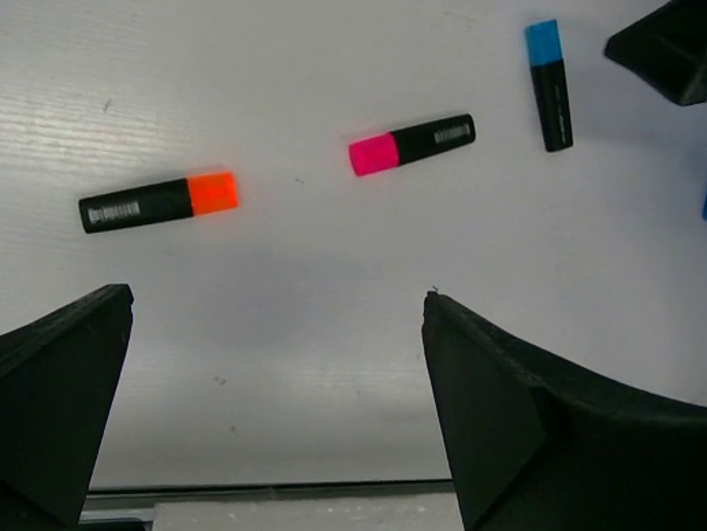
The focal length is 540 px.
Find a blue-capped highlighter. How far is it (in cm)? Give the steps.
Location: (543, 36)
Endpoints: (541, 23), (558, 149)
Size in pixels = sqrt((558 - 541)^2 + (149 - 23)^2) = 127 px
Actual size ≈ 10.2 cm
Depth = focal length * actual size / size in pixels = 540 * 10.2 / 127 = 43.4 cm
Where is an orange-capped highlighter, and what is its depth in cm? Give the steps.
Location: (196, 195)
Endpoints: (81, 218), (235, 188)
Size in pixels = sqrt((235 - 81)^2 + (218 - 188)^2) = 157 px
Actual size ≈ 10.4 cm
Depth = focal length * actual size / size in pixels = 540 * 10.4 / 157 = 35.8 cm
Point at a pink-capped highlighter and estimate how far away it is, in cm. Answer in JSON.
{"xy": [399, 147], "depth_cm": 40.3}
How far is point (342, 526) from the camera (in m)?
0.440
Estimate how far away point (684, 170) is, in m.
0.499
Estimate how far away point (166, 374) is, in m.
0.392
